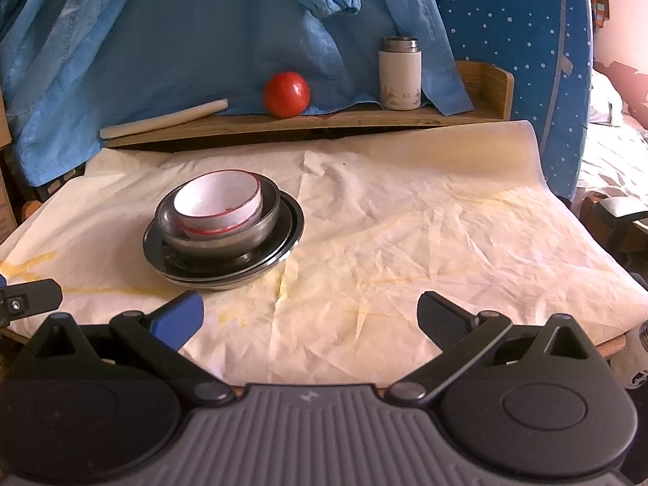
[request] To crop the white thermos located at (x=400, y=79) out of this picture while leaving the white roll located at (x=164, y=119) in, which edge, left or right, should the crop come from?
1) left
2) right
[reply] 2) right
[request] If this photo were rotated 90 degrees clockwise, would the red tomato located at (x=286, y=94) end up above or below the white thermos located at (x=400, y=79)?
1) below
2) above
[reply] 2) above
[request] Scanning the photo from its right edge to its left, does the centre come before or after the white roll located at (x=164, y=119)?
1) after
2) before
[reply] 2) before
